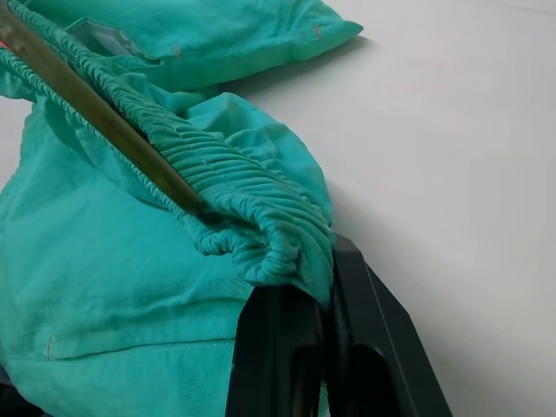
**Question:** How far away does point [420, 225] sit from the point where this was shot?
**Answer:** 6.7 inches.

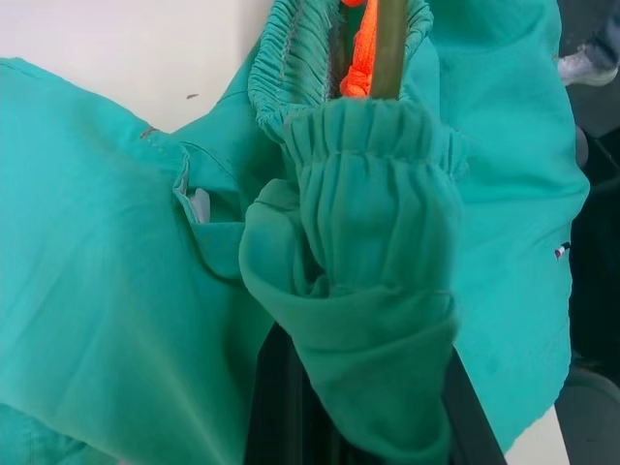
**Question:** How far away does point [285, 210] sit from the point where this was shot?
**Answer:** 2.7 inches.

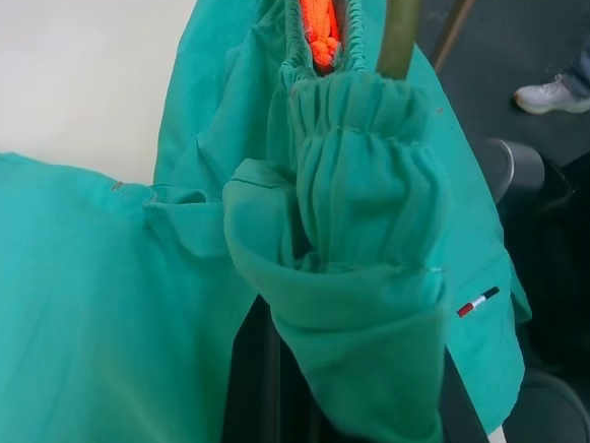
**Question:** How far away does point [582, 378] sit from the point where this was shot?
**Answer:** 12.1 inches.

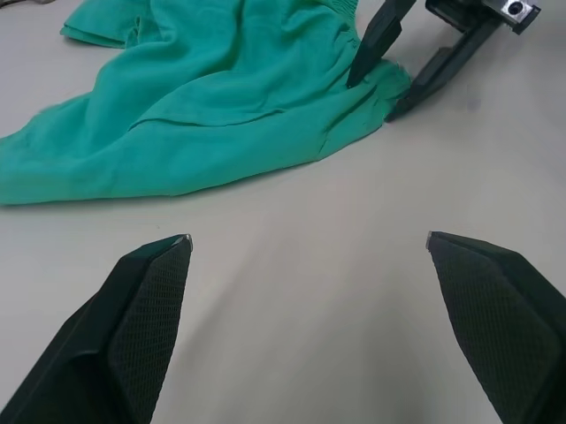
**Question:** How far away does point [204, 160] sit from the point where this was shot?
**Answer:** 8.3 inches.

